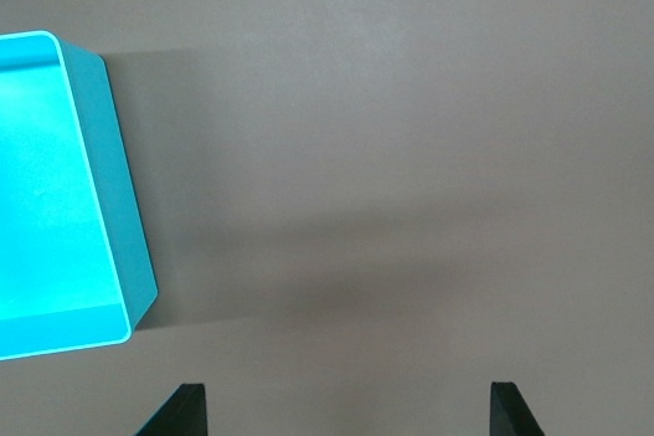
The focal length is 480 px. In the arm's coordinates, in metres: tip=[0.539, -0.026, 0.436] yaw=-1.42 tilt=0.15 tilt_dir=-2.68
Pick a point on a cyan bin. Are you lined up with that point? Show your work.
Cyan bin: pixel (119, 219)
Spot straight below the gripper: (355, 180)
Offset right in the picture ~ -0.253 m
Offset up in the picture ~ -0.021 m
Picture right, in the arm's axes = (cos(yaw), sin(yaw)) = (cos(-1.42), sin(-1.42)) = (0.150, -0.989)
Picture up, in the arm's axes = (-sin(yaw), cos(yaw)) = (0.989, 0.150)
Move = offset right * picture right + offset up * picture up = -0.253 * (0.150, -0.989) + (-0.021) * (0.989, 0.150) = (-0.059, 0.247) m
New position = tip + move = (0.539, -0.026) + (-0.059, 0.247) = (0.480, 0.221) m
Distance to move = sqrt((-0.059)**2 + 0.247**2) = 0.254 m
Lined up (within 0.02 m)? 0.254 >= 0.02, so no
